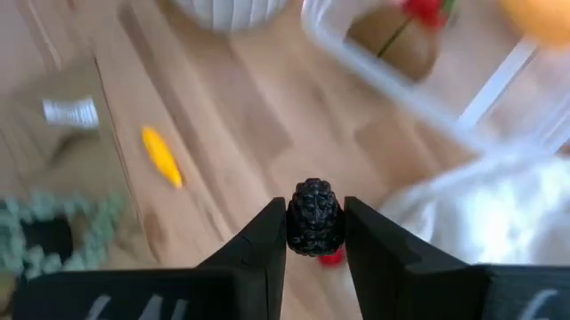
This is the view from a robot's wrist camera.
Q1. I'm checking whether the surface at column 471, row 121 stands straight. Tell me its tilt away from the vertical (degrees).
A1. 89°.

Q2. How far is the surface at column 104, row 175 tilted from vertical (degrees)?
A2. 87°.

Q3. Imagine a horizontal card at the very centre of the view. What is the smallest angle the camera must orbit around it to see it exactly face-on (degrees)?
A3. 14°.

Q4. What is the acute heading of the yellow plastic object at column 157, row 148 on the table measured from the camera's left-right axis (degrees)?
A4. 57°.

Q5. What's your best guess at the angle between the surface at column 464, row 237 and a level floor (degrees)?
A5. 16°.

